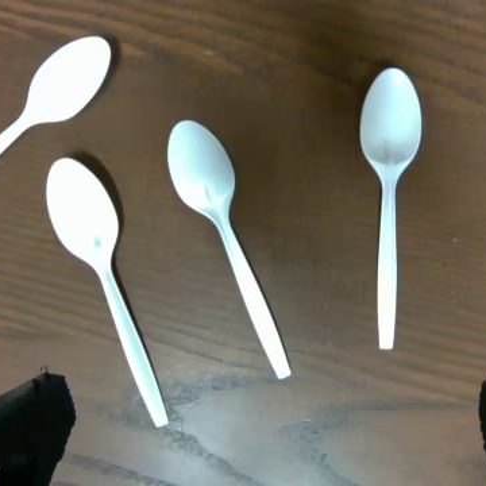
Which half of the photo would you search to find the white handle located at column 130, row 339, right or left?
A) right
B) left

B

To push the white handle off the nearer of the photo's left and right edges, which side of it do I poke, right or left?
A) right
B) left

A

